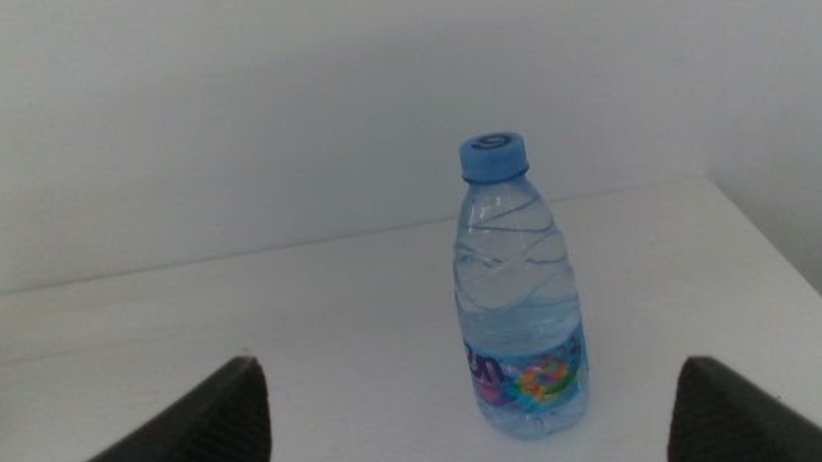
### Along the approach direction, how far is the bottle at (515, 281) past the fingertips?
8 inches

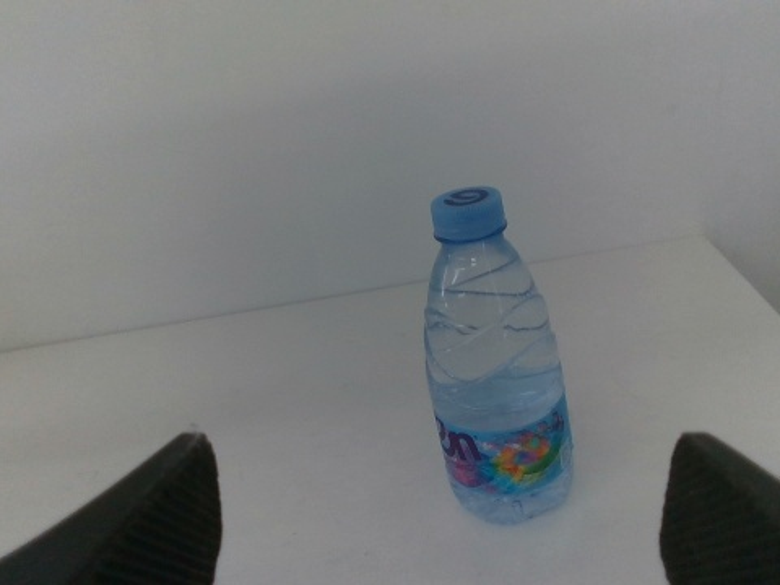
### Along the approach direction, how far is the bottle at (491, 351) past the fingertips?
8 inches

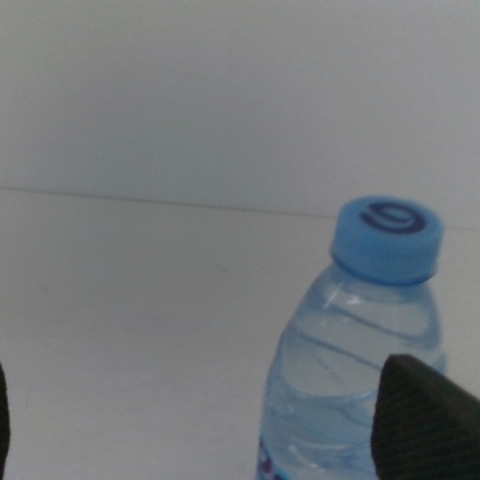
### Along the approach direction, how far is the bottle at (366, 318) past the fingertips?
3 inches

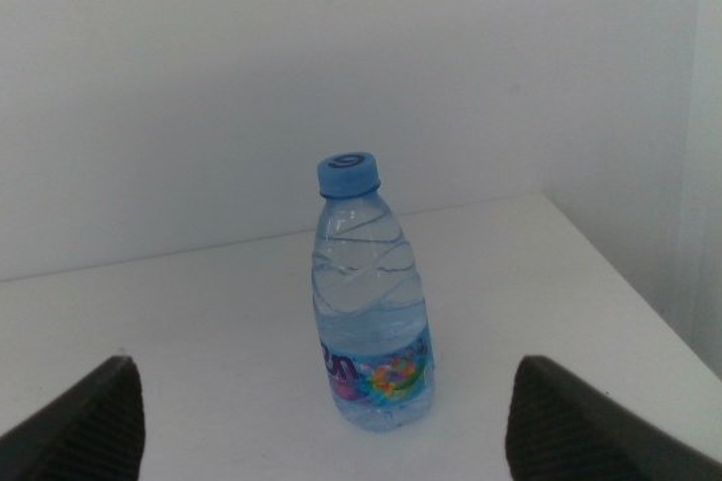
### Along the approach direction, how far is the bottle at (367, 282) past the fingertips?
8 inches

